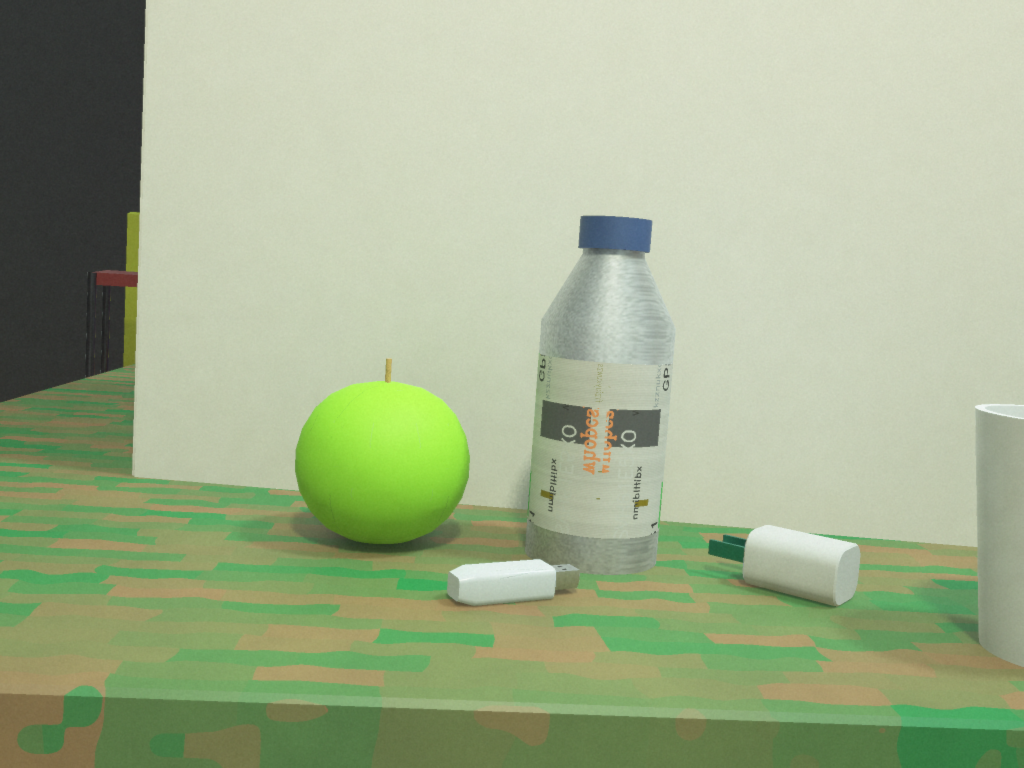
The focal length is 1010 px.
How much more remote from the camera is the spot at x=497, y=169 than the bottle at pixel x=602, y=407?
That's about 9.8 cm.
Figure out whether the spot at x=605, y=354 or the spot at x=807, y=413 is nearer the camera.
The spot at x=605, y=354 is closer.
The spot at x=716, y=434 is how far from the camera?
Close to 50.2 cm.
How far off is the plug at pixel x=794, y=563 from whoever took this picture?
I'd estimate 38.8 cm.
